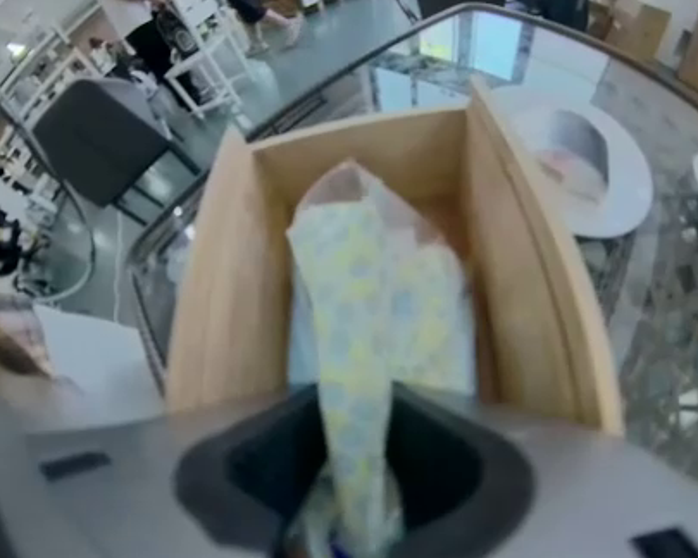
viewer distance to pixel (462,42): 22.5 cm.
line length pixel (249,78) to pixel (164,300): 241.0 cm.
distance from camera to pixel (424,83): 21.0 cm.
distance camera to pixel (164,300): 19.8 cm.
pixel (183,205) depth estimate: 22.7 cm.
